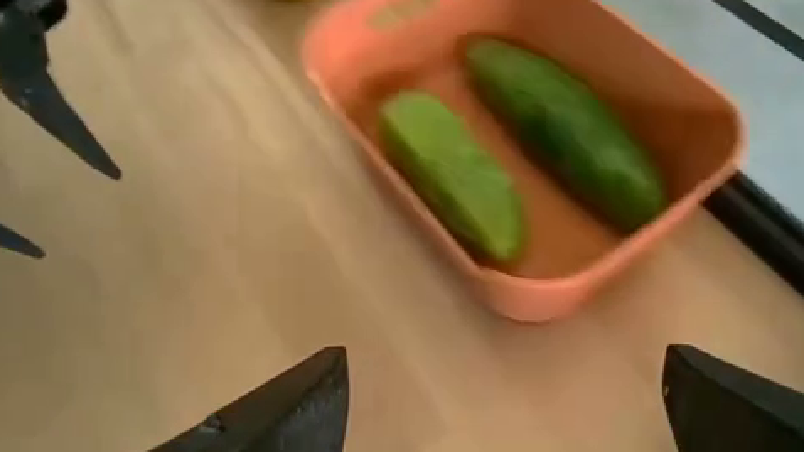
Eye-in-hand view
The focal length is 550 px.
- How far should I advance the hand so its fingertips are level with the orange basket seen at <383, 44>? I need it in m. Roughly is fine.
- About 0.26 meters.
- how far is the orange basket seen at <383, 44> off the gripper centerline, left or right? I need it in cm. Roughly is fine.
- About 5 centimeters to the left.
